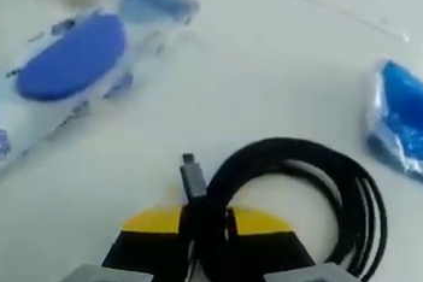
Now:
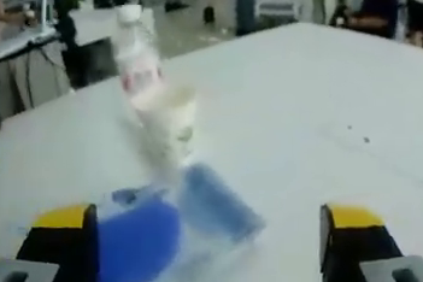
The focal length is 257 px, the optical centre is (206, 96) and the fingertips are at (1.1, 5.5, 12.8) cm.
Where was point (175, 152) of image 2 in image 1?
out of view
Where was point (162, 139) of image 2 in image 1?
out of view
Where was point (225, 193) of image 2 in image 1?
out of view
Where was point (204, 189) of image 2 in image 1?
out of view
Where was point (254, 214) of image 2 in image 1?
out of view
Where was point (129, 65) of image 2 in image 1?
out of view
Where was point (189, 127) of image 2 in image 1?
out of view
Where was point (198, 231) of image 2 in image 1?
[140, 24]
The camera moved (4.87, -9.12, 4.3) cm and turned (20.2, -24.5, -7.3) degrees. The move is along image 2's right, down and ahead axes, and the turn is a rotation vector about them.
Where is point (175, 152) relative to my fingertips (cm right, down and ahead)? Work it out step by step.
In image 1: out of view, so can't triangulate
Estimated depth ≈ 27.1 cm
Right of the camera ≈ -3.4 cm
Down from the camera ≈ 6.1 cm
Offset = (right, down, depth) - fingertips = (-3.4, 6.1, 27.1) - (1.1, 5.5, 12.8) = (-4.5, 0.6, 14.3) cm
Between the fingers? no
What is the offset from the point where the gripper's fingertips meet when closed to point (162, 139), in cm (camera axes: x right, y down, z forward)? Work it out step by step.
In image 1: out of view, so can't triangulate
Estimated depth ≈ 26.1 cm
Right of the camera ≈ -4.6 cm
Down from the camera ≈ 4.5 cm
Offset = (right, down, depth) - fingertips = (-4.6, 4.5, 26.1) - (1.1, 5.5, 12.8) = (-5.7, -1.0, 13.3) cm
Between the fingers? no
